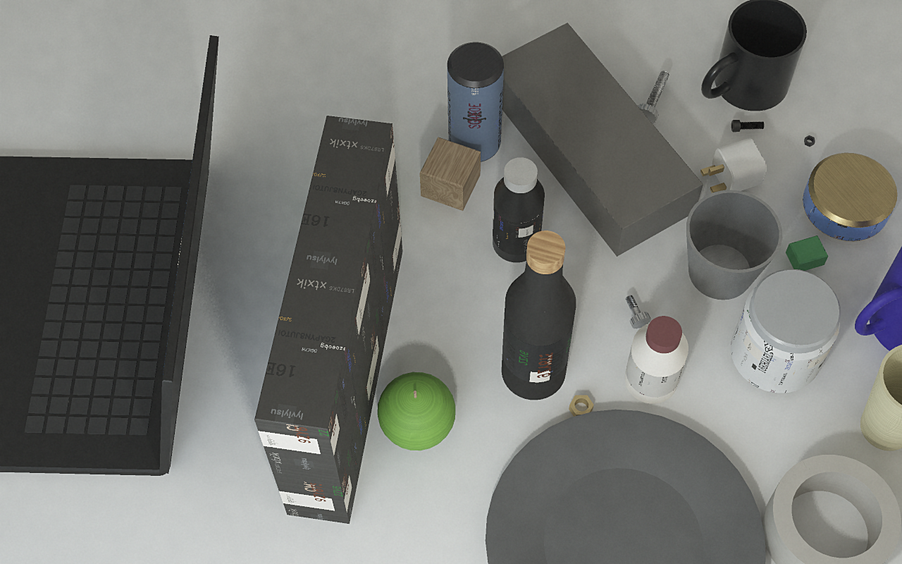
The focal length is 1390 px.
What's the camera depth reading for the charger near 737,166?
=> 4.4 feet
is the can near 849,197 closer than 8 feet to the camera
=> Yes
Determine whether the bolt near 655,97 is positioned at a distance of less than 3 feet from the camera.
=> No
